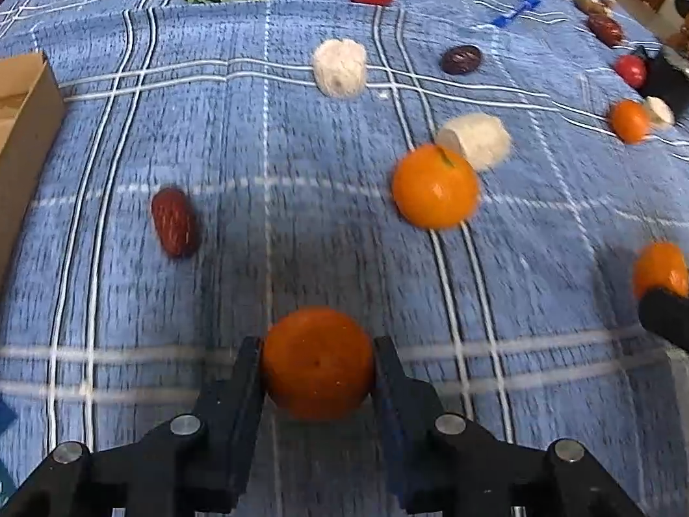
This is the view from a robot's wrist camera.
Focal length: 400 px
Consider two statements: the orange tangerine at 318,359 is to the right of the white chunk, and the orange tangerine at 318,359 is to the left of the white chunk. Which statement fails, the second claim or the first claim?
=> the first claim
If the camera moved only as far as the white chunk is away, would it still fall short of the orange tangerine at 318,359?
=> no
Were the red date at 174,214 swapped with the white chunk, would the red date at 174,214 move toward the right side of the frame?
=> yes
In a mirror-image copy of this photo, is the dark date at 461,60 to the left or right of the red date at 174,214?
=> left
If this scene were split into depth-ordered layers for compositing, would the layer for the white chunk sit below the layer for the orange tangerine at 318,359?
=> yes
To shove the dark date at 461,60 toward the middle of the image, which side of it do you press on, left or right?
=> right
